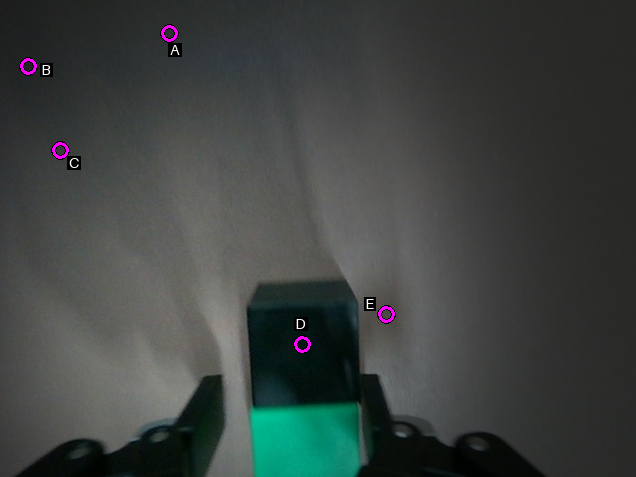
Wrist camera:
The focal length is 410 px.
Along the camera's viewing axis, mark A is 0.149m out.
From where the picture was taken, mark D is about 0.125m away.
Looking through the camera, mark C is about 0.151m away.
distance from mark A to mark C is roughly 0.059m
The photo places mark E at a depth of 0.160m.
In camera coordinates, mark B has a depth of 0.148m.
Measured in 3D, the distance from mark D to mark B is 0.140m.
